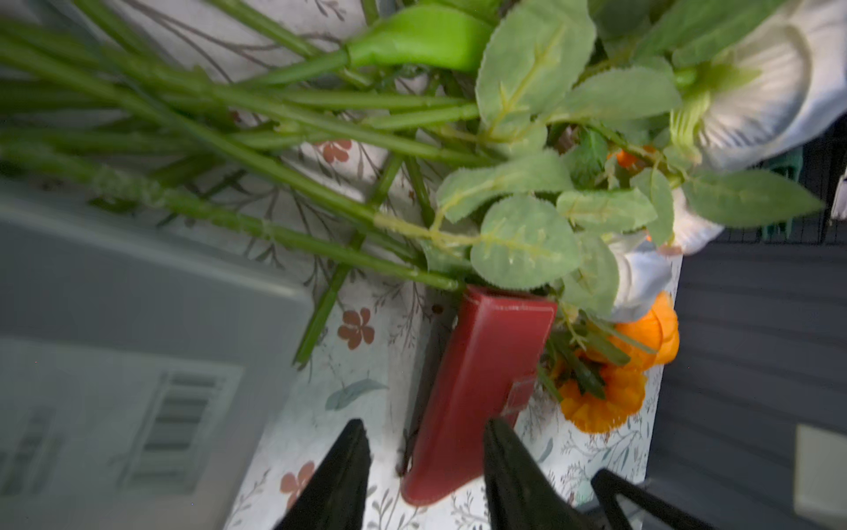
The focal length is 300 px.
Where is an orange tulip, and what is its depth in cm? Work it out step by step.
Position in the image: (595, 414)
Edge pixels: (564, 415), (645, 383)
Apparent span = sqrt((645 - 564)**2 + (415 - 383)**2) = 87 px
Physical span ~ 6.0 cm
Depth = focal length * physical span / apparent span = 300 * 6.0 / 87 = 20.7 cm
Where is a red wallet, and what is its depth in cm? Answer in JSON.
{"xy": [483, 385], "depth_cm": 14.3}
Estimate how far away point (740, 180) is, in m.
0.179
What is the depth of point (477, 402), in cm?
14.3
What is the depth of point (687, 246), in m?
0.212
